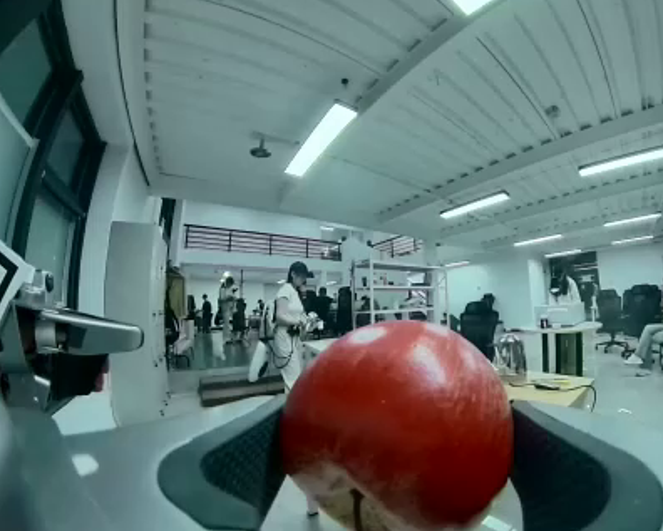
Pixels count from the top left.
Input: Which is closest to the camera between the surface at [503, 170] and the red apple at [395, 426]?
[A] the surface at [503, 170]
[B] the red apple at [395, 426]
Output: [B]
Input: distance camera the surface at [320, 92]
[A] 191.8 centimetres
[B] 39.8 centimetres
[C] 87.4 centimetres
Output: [A]
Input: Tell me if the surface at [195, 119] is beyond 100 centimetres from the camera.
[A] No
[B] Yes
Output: [B]
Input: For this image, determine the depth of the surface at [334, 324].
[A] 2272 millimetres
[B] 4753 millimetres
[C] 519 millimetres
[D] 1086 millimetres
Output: [B]
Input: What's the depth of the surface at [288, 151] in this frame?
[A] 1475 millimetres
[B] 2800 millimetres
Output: [B]
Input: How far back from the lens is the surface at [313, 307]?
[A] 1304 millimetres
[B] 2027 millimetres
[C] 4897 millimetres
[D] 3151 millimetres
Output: [C]
